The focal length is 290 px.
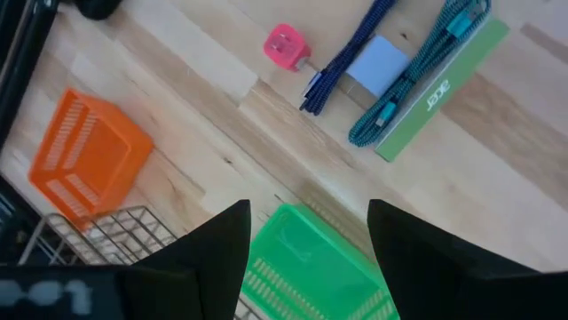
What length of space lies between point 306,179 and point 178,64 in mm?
211

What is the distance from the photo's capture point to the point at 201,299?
0.203 feet

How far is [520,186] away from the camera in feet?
0.879

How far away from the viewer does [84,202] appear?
392 mm

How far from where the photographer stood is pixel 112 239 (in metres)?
0.428

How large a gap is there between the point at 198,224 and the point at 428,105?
1.003 ft

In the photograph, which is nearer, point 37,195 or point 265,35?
point 265,35

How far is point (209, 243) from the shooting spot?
7.1 centimetres

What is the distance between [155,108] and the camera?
0.372 meters

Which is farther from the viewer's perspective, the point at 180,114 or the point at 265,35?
the point at 180,114

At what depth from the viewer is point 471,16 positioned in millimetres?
248

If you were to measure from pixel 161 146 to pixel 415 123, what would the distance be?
12.21 inches

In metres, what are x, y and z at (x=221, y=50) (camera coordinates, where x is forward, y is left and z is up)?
(0.334, 0.075, 0.130)

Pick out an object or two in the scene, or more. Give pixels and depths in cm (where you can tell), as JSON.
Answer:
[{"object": "pale blue-grey block", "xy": [377, 65], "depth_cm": 26.4}, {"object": "green basket", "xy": [310, 266], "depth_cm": 34.0}, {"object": "teal braided cable", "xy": [417, 72]}]

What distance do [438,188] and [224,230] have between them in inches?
10.68

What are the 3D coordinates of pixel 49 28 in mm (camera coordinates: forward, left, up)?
(402, 335, 190)

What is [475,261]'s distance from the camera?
0.199ft
